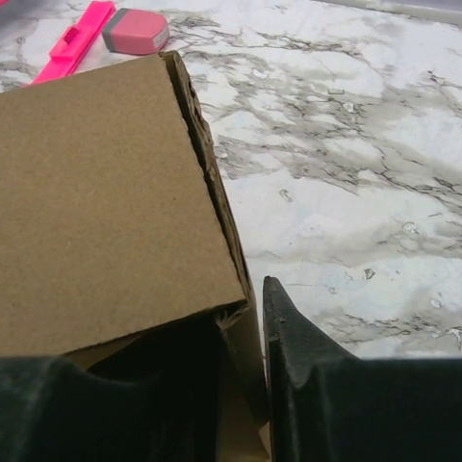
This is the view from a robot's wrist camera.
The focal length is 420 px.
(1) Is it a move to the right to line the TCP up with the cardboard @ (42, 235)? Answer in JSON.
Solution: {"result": false}
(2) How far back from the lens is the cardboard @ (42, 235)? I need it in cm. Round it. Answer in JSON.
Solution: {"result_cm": 6}
